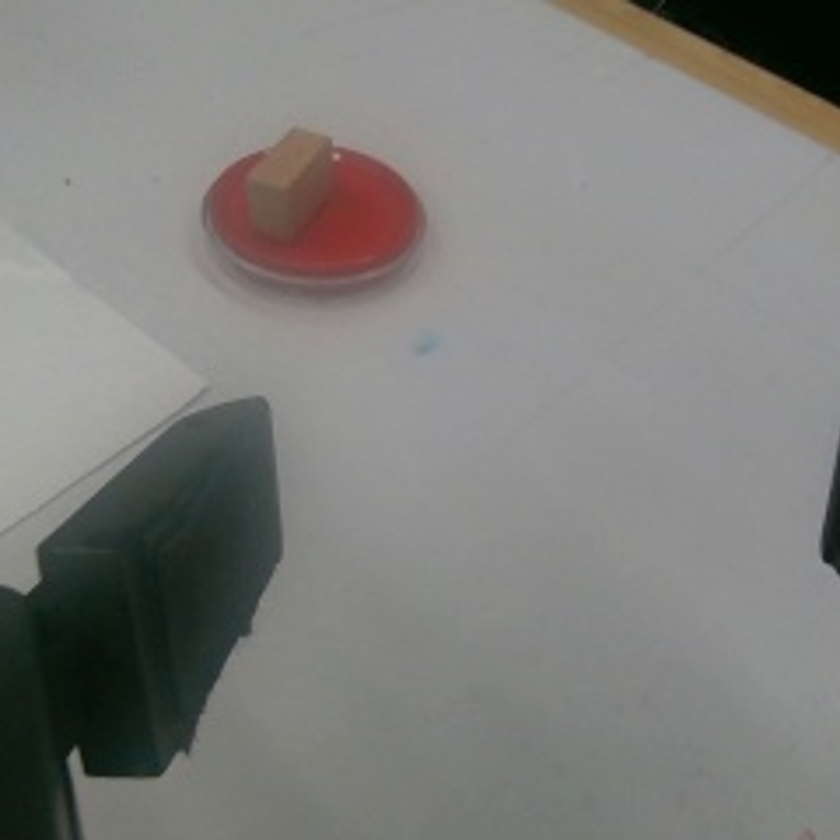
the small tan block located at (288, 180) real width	2.7 centimetres
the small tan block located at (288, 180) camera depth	24.8 centimetres
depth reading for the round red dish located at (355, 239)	27.0 centimetres
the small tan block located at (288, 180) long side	3.9 centimetres
